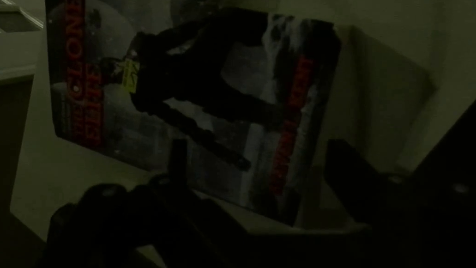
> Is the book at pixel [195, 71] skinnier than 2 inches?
no
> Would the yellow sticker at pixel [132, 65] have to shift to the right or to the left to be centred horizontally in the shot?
right
